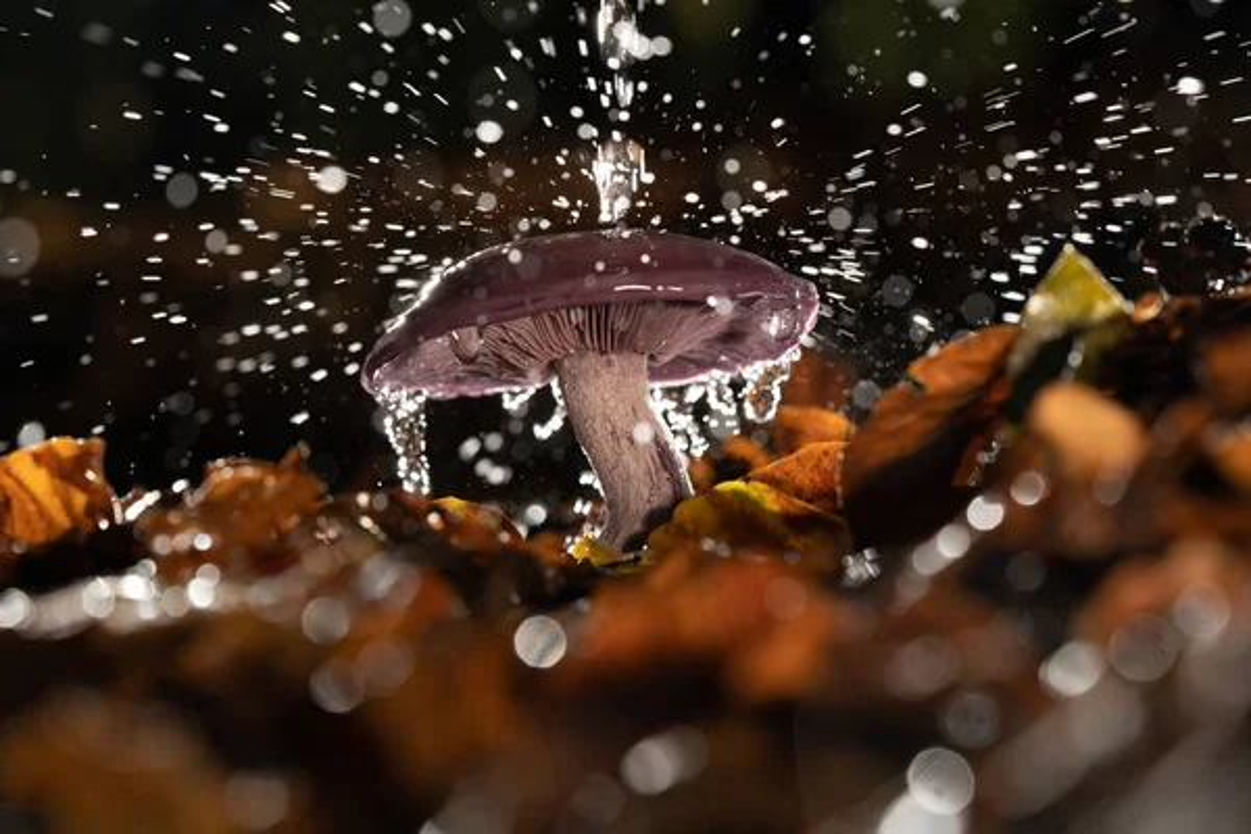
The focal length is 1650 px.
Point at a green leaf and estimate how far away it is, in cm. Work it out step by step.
Pixel: (1064, 330)
Edge pixels: (1010, 418), (1099, 272)
Size in pixels = √((1099 - 1010)² + (418 - 272)²) = 171 px
Actual size ≈ 2.8 cm
Distance = focal length × actual size / size in pixels = 1650 × 2.8 / 171 = 27.0 cm
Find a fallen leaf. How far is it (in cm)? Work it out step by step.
Pixel: (926, 440)
Edge pixels: (857, 545), (999, 328)
Size in pixels = √((999 - 857)² + (545 - 328)²) = 259 px
Actual size ≈ 4.3 cm
Distance = focal length × actual size / size in pixels = 1650 × 4.3 / 259 = 27.4 cm
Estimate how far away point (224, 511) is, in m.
0.28
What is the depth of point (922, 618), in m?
0.23
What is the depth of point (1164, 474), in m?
0.23
